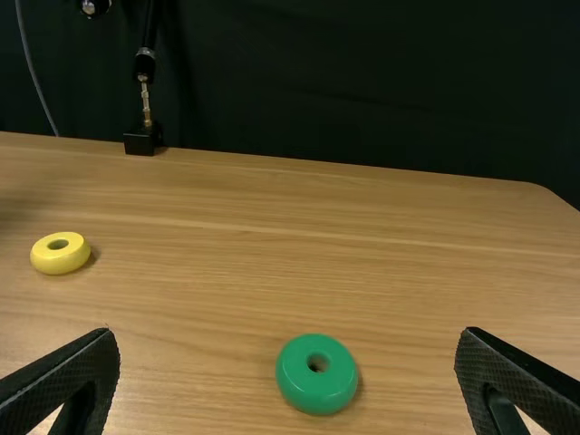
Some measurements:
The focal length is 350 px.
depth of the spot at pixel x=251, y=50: 62.1 cm
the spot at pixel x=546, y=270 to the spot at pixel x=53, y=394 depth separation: 32.9 cm
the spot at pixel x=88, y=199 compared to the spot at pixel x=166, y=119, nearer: the spot at pixel x=88, y=199
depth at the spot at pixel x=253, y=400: 23.9 cm
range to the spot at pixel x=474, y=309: 33.4 cm
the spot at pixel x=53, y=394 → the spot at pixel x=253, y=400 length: 19.2 cm
